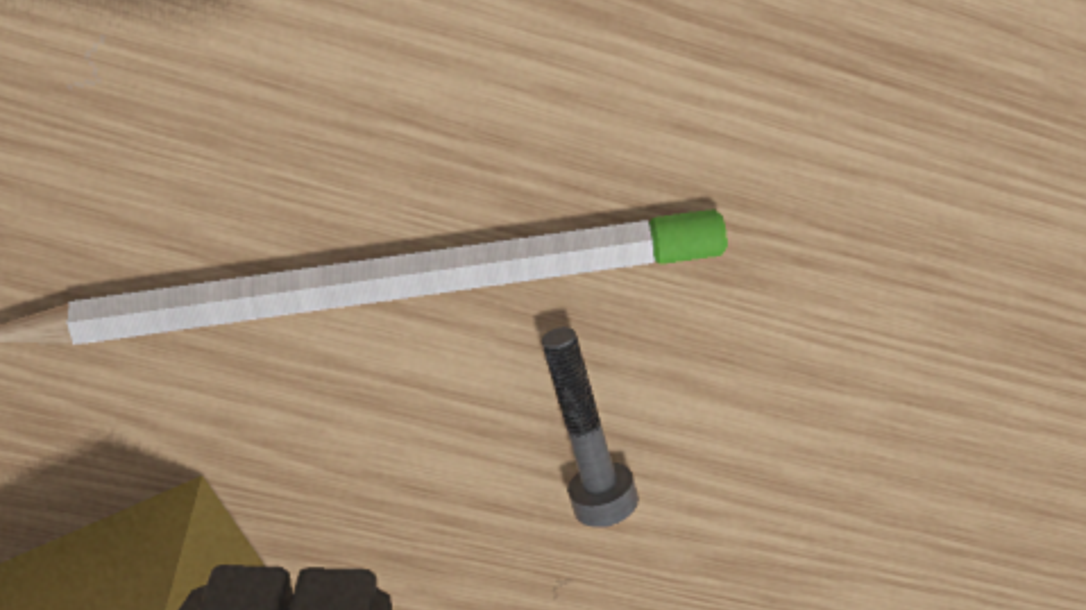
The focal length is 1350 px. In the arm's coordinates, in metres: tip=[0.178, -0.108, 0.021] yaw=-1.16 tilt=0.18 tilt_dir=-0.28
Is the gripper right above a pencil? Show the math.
Pencil: at (370, 282)
Spot straight below the gripper: (364, 148)
Gap right in the image ≈ 0.000 m
Gap up in the image ≈ -0.020 m
Image right, in the arm's axes = (cos(yaw), sin(yaw)) = (cos(-1.16), sin(-1.16)) = (0.399, -0.917)
Image up, in the arm's axes = (-sin(yaw), cos(yaw)) = (0.917, 0.399)
Move = gap right * image right + gap up * image up = 0.000 * (0.399, -0.917) + (-0.020) * (0.917, 0.399) = (-0.018, -0.008) m
Goal = tip + move = (0.178, -0.108) + (-0.018, -0.008) = (0.160, -0.116) m
Length of the move = sqrt((-0.018)^2 + (-0.008)^2) = 0.01970 m
Lined up (within 0.02 m)? 0.01970 < 0.02, so yes
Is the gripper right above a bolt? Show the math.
Bolt: at (597, 472)
Spot straight below the gripper: (364, 148)
Gap right in the image ≈ 0.036 m
Gap up in the image ≈ -0.055 m
Image right, in the arm's axes = (cos(yaw), sin(yaw)) = (cos(-1.16), sin(-1.16)) = (0.399, -0.917)
Image up, in the arm's axes = (-sin(yaw), cos(yaw)) = (0.917, 0.399)
Move = gap right * image right + gap up * image up = 0.036 * (0.399, -0.917) + (-0.055) * (0.917, 0.399) = (-0.036, -0.055) m
Goal = tip + move = (0.178, -0.108) + (-0.036, -0.055) = (0.142, -0.163) m
Length of the move = sqrt((-0.036)^2 + (-0.055)^2) = 0.066 m
Lined up (within 0.02 m)? 0.066 >= 0.02, so no
